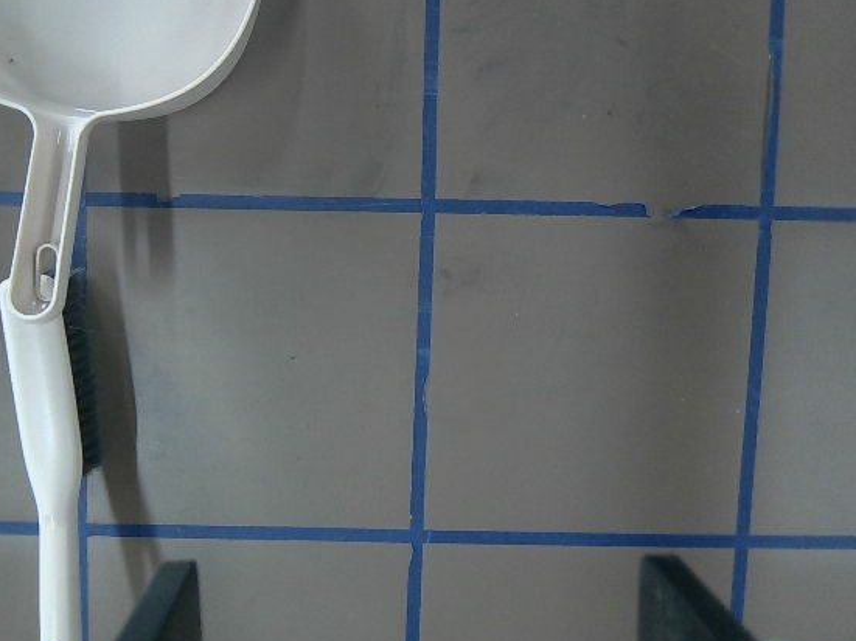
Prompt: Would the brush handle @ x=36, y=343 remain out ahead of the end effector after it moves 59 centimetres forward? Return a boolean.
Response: false

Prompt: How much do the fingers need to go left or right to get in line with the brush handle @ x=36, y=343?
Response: Around 22.1 centimetres to the left.

